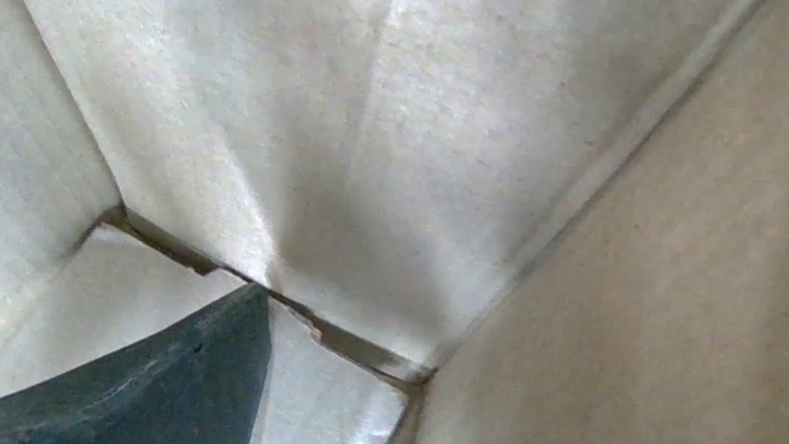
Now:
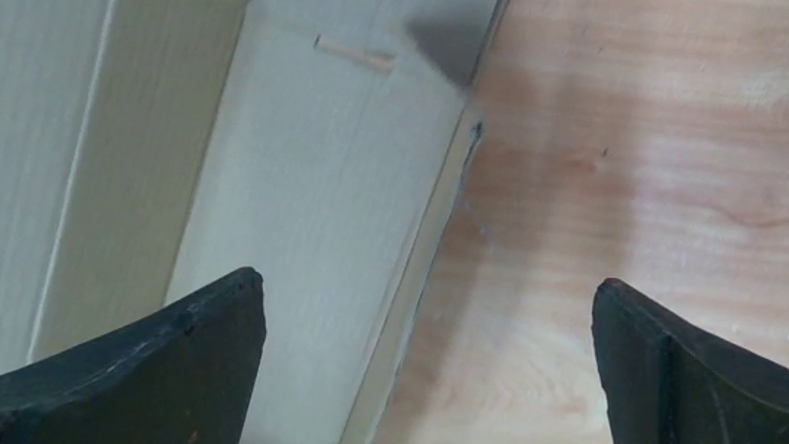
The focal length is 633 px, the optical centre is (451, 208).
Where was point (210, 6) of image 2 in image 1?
out of view
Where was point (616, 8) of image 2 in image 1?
out of view
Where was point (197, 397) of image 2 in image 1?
on the gripper
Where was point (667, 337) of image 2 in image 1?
on the gripper
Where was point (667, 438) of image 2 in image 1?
on the gripper
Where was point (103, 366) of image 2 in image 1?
on the gripper
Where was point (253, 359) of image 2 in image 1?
on the gripper
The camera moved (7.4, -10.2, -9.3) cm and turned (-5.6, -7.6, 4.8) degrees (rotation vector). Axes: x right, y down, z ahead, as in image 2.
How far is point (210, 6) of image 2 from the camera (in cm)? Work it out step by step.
In image 1: out of view, so can't triangulate
Depth: about 22.1 cm
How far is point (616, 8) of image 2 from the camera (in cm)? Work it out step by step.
In image 1: out of view, so can't triangulate
Depth: about 21.1 cm
